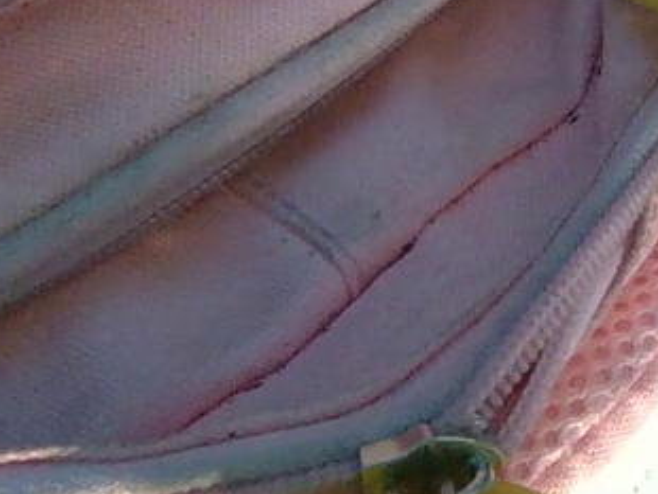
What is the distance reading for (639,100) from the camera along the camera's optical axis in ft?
0.338

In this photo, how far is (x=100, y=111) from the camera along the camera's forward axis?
0.340ft

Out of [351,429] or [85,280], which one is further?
[85,280]

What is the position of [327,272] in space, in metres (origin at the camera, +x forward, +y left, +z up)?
(0.108, 0.000, -0.003)

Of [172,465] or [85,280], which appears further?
[85,280]

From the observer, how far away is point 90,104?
0.103m

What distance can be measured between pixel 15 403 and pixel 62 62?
0.040 m

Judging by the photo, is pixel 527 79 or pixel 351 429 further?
pixel 527 79

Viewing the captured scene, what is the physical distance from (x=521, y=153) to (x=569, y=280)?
0.97 inches

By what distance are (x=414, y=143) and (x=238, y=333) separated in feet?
0.114

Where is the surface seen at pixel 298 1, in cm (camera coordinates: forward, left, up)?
(10.9, 0.4, 3.2)

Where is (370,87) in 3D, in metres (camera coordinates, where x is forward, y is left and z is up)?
(0.117, -0.006, 0.023)

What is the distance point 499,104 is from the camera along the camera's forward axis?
0.114 metres

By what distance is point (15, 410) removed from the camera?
100 mm

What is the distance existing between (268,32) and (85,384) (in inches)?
1.92

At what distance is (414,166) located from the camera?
11.1 centimetres

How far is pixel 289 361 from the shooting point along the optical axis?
10.0cm

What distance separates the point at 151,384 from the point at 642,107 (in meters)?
0.069

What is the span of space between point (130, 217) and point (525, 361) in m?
0.051

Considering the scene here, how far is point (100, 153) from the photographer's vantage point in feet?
0.340

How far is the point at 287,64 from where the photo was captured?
0.109m
